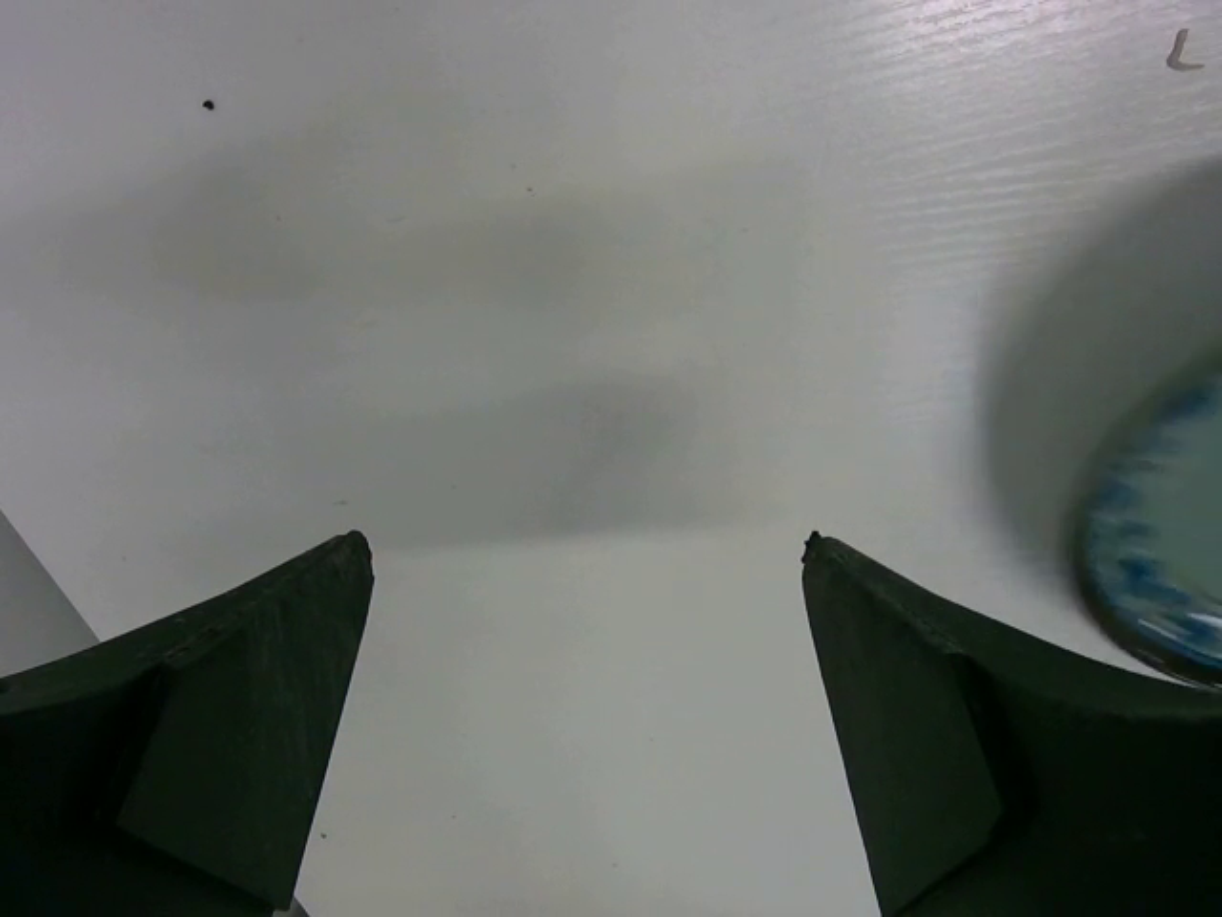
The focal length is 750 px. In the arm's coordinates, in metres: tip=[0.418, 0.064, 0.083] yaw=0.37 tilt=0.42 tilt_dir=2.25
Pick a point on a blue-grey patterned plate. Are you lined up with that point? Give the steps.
Blue-grey patterned plate: pixel (1148, 549)
Spot straight below the gripper: (626, 411)
Error right in the image ≈ 0.149 m
Error up in the image ≈ -0.035 m
Image right, in the arm's axes = (cos(yaw), sin(yaw)) = (cos(0.37), sin(0.37)) = (0.932, 0.362)
Image up, in the arm's axes = (-sin(yaw), cos(yaw)) = (-0.362, 0.932)
Move = error right × image right + error up × image up = 0.149 × (0.932, 0.362) + (-0.035) × (-0.362, 0.932) = (0.152, 0.021) m
Goal = tip + move = (0.418, 0.064) + (0.152, 0.021) = (0.570, 0.085) m
Distance to move = √(0.152² + 0.021²) = 0.153 m
Lined up (within 0.02 m)? 0.153 ≥ 0.02, so no
